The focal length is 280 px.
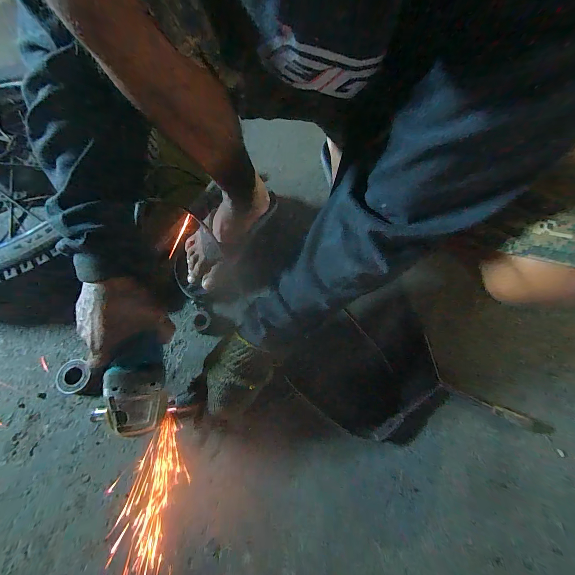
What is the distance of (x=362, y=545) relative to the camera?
1.192 ft

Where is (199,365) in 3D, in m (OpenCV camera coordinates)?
(-0.138, 0.123, 0.446)

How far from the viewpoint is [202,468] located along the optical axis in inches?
15.29

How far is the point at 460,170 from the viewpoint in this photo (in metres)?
0.19

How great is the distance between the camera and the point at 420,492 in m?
0.38

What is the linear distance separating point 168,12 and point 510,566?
2.155 feet

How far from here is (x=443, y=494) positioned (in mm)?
379

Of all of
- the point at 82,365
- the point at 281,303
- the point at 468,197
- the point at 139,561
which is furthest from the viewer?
the point at 82,365

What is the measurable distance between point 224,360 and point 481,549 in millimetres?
409

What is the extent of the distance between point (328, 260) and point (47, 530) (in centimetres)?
50.1

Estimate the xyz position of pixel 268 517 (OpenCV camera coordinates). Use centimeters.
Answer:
(-2.5, 30.4, 37.3)

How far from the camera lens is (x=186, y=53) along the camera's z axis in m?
0.21

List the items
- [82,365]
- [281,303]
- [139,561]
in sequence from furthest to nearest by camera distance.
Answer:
[82,365], [139,561], [281,303]

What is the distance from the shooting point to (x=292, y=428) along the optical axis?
415 mm

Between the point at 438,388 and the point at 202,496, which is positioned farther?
the point at 438,388

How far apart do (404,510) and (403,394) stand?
0.14m

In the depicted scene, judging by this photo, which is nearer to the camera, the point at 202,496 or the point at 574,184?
the point at 574,184

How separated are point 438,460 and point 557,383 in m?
0.23

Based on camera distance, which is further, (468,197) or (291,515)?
(291,515)

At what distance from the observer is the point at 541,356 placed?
1.449ft

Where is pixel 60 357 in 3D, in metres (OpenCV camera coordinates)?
(-0.363, 0.112, 0.451)

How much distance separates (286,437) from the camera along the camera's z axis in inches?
16.14

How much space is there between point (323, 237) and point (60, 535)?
50.5 centimetres
